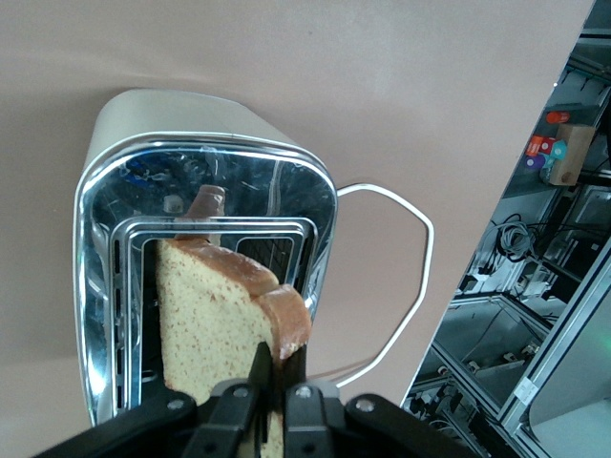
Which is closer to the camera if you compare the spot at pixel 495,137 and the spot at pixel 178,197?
The spot at pixel 178,197
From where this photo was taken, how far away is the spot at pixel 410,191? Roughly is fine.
Roughly 509 mm
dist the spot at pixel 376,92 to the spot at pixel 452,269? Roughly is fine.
Roughly 354 mm
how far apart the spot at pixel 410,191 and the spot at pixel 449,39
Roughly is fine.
Roughly 189 mm
